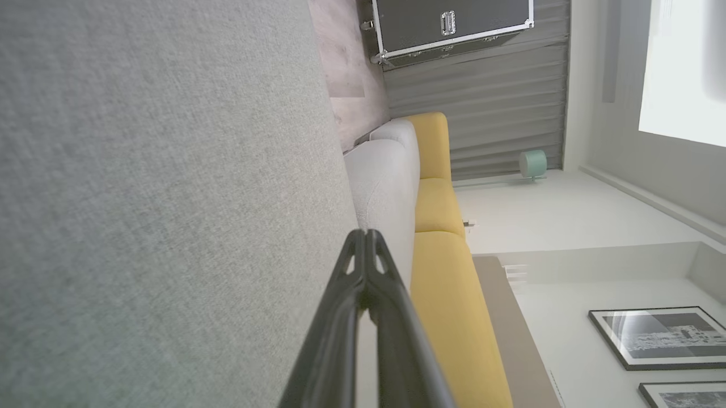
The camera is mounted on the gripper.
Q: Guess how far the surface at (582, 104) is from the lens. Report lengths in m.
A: 2.968m
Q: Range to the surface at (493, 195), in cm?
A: 299.3cm
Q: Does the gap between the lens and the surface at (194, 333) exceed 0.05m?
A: yep
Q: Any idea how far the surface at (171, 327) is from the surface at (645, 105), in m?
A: 3.431m
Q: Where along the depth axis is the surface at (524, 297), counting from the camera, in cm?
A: 184.0cm
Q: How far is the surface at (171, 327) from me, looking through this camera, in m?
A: 0.115m
